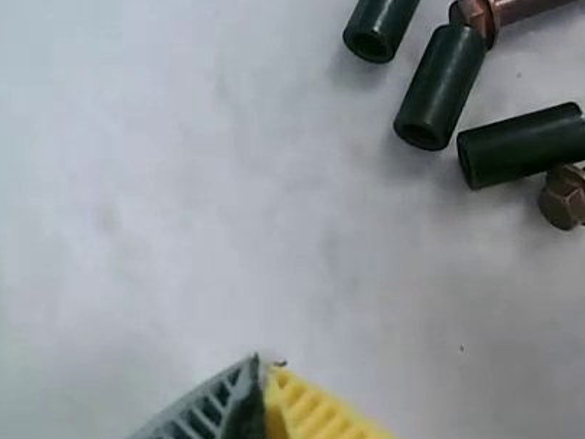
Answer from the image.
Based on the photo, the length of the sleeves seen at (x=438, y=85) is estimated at 3.5 cm.
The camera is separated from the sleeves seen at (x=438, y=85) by 17.9 cm.
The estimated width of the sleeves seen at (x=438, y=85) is 1.6 cm.
